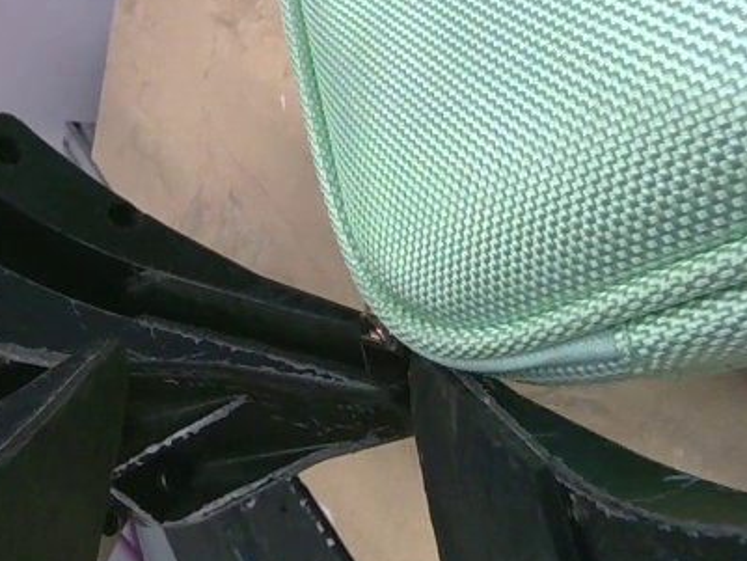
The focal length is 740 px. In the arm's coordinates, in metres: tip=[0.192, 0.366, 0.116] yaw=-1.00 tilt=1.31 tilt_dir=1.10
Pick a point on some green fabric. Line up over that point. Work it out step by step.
Green fabric: pixel (567, 23)
Going straight down, the gripper lands at: (263, 355)
Gap right in the picture ~ 0.076 m
Gap up in the picture ~ 0.040 m
Picture right, in the arm's axes = (cos(yaw), sin(yaw)) = (cos(-1.00), sin(-1.00)) = (0.540, -0.841)
Picture up, in the arm's axes = (-sin(yaw), cos(yaw)) = (0.841, 0.540)
Move = gap right * picture right + gap up * picture up = 0.076 * (0.540, -0.841) + 0.040 * (0.841, 0.540) = (0.075, -0.042) m
Goal = tip + move = (0.192, 0.366) + (0.075, -0.042) = (0.267, 0.324) m
Distance to move = sqrt(0.075**2 + (-0.042)**2) = 0.086 m
Lined up to begin with (within 0.02 m)? 0.086 >= 0.02, so no
